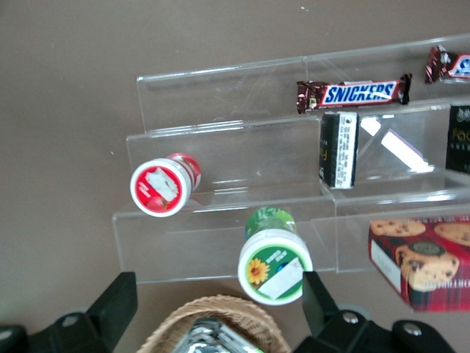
1. What's the straight-line gap from fingertip to the green gum located at column 275, row 265? [centimeters]
roughly 6.5 cm
2. How far should the end effector advance along its axis to be level with the red gum bottle located at column 162, row 185? [centimeters]
roughly 11.6 cm
3. What's the move from fingertips to the foil-lined wicker basket located at column 212, row 323, per gripper axis? [centimeters]
2.8 cm to the left, 18.8 cm down, 22.6 cm forward
4. Say the move that gets the fingers lined up with the red gum bottle located at column 162, row 185. [centimeters]
6.2 cm to the left, 3.1 cm up
